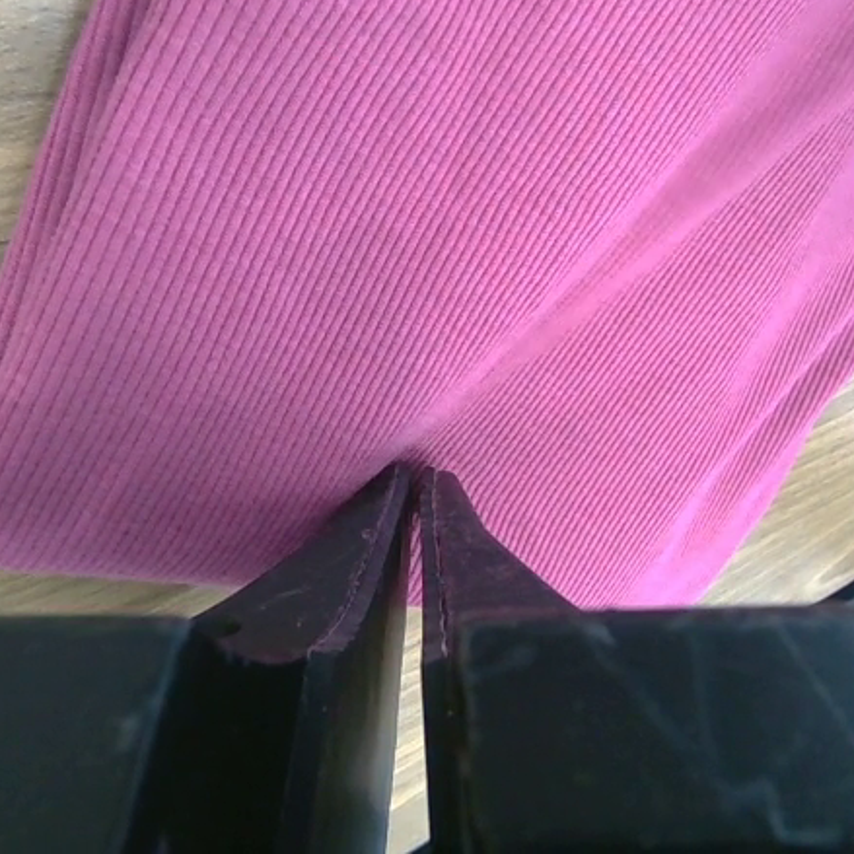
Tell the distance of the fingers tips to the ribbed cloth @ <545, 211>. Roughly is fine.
6 cm in a straight line.
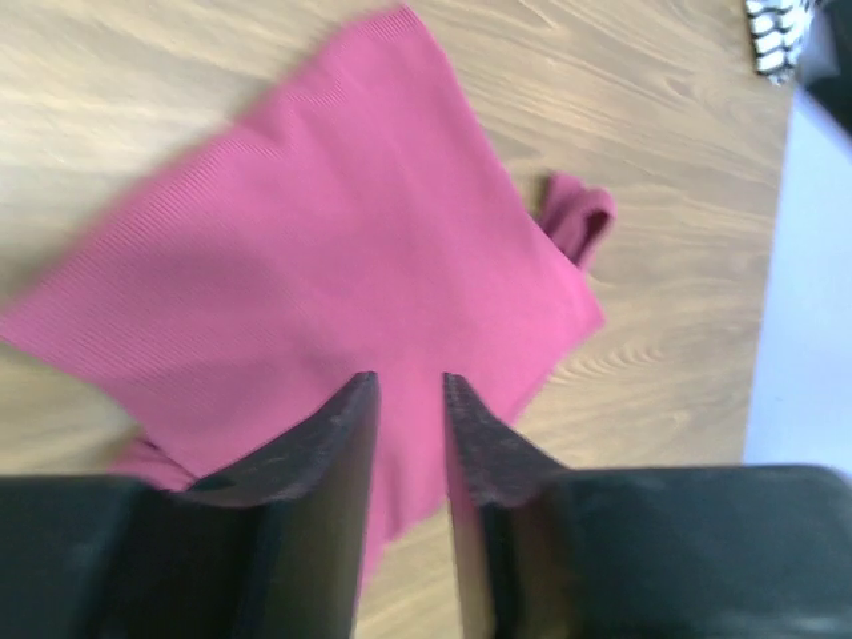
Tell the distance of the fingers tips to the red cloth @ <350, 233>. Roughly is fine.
10 cm in a straight line.
